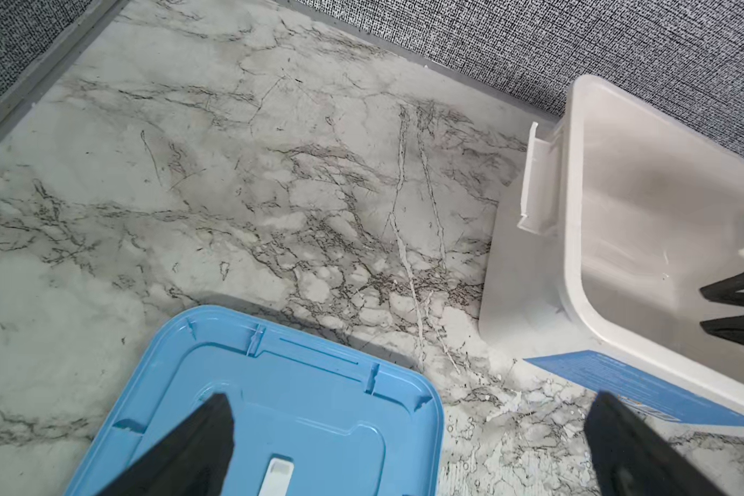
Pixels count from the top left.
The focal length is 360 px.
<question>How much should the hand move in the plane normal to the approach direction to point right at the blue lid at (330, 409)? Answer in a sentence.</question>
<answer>Move 6.3cm left and 18.8cm down.</answer>
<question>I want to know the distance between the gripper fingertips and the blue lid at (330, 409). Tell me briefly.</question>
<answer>24.2cm away.</answer>
